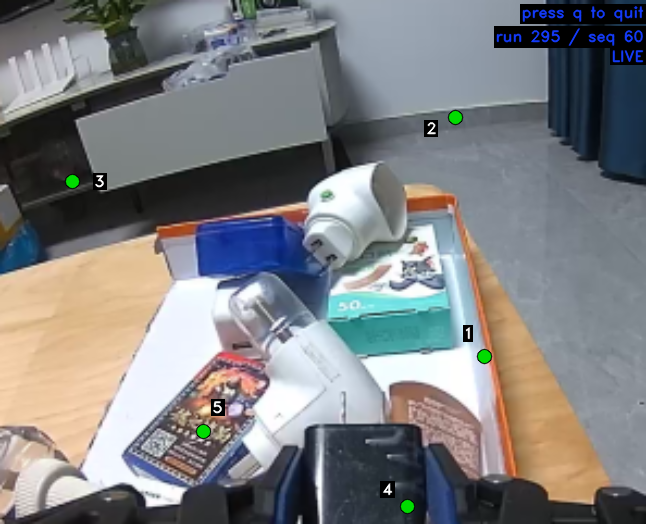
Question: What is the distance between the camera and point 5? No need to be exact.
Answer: 0.3 m

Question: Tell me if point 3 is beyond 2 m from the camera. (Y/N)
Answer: N

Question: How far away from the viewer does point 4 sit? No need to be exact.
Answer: 0.1 m

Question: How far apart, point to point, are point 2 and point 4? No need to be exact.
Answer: 1.8 m

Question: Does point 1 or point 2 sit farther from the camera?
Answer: point 2

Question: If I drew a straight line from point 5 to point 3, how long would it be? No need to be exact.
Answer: 1.4 m

